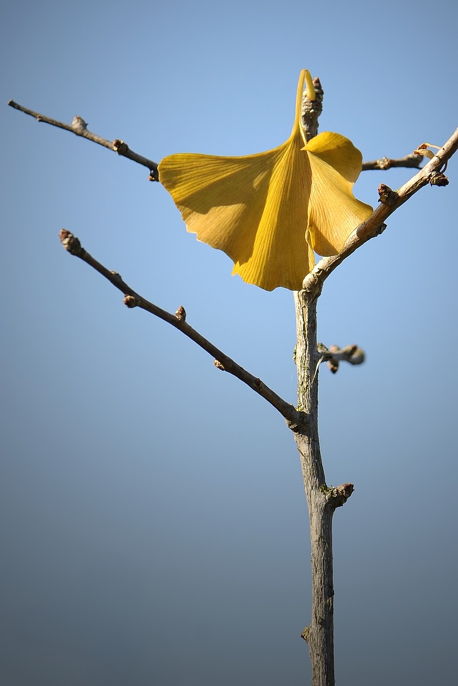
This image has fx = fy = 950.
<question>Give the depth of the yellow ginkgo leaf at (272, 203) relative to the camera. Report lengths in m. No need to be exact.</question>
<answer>Somewhere near 0.32 m.</answer>
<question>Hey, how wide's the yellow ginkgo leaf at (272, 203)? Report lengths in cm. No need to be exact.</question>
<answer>It's about 7 cm across.</answer>
